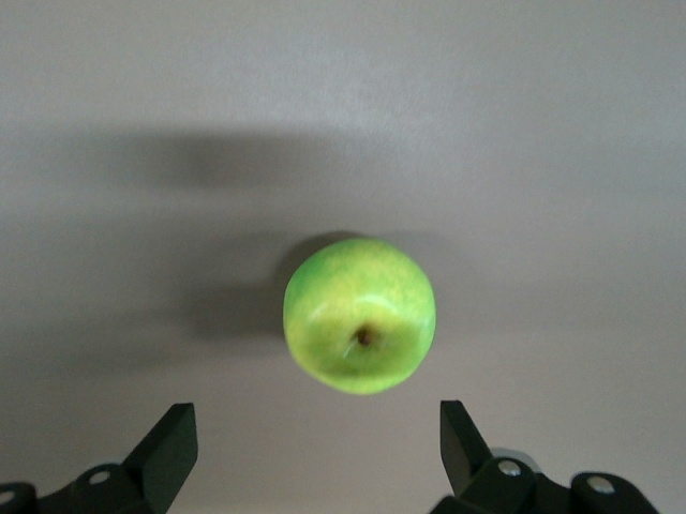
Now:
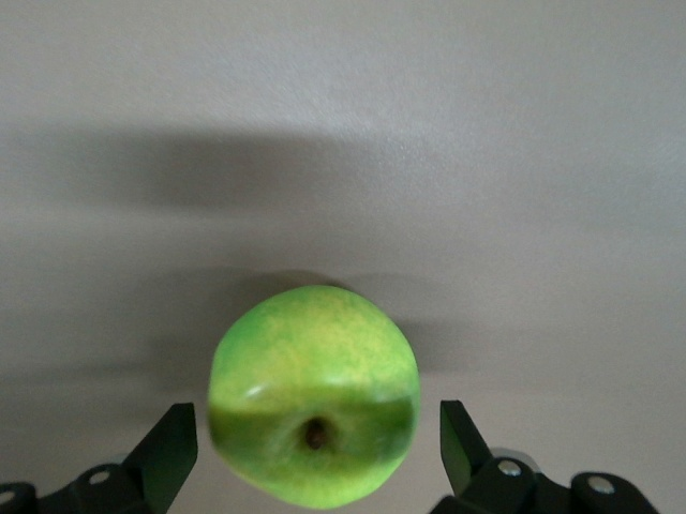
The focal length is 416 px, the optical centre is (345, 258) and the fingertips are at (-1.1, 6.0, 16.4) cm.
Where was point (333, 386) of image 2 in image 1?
[377, 300]
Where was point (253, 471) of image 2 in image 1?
[323, 363]
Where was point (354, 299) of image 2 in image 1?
[386, 244]
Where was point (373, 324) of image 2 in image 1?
[401, 260]
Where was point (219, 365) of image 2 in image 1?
[294, 292]
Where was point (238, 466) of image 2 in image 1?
[311, 361]
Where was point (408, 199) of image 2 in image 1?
[420, 174]
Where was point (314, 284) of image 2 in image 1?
[353, 237]
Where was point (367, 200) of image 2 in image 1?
[388, 176]
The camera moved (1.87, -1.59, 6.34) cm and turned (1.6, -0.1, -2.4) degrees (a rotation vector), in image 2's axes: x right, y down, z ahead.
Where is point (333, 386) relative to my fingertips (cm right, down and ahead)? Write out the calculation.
Same point in image 1: (377, 300)
Lens distortion: small
Corrected for the turn = (377, 300) rotated by (-1.6, 0.1, 2.4) degrees = (376, 313)
Parallax in y = 313 − 386 = -73 px
Pixels from centre = 313 − 258 = 55 px
Depth = (focal length × move down − pixels from centre × move ahead) ÷ parallax = (416 × (-1.59) − 55 × 6.34) ÷ (-73) = (-661.44 − 348.7) ÷ (-73) = -1010.14 ÷ (-73) = 13.8 cm
Right of the camera = (x − centre x) × depth ÷ focal length = (333 − 345) × 13.8 ÷ 416 = -0.4 cm
Down from the camera = (y − centre y) × depth ÷ focal length = (386 − 258) × 13.8 ÷ 416 = 4.2 cm
From the fingertips = (right, down, depth) − fingertips = (-0.4, 4.2, 13.8) − (-1.1, 6.0, 16.4) = (0.7, -1.8, -2.6) cm
Would closing now pinch that exact spot? no
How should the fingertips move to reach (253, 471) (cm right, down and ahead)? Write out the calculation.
Same point in image 1: (323, 363)
Lens distortion: small
Corrected for the turn = (323, 363) rotated by (-1.6, 0.1, 2.4) degrees = (319, 374)
Parallax in y = 374 − 471 = -97 px
Pixels from centre = 374 − 258 = 116 px
Depth = (focal length × move down − pixels from centre × move ahead) ÷ parallax = (416 × (-1.59) − 116 × 6.34) ÷ (-97) = (-661.44 − 735.44) ÷ (-97) = -1396.88 ÷ (-97) = 14.4 cm
Right of the camera = (x − centre x) × depth ÷ focal length = (253 − 345) × 14.4 ÷ 416 = -3.2 cm
Down from the camera = (y − centre y) × depth ÷ focal length = (471 − 258) × 14.4 ÷ 416 = 7.4 cm
From the fingertips = (right, down, depth) − fingertips = (-3.2, 7.4, 14.4) − (-1.1, 6.0, 16.4) = (-2.1, 1.4, -2.0) cm
Would closing now pinch that exact spot? maybe
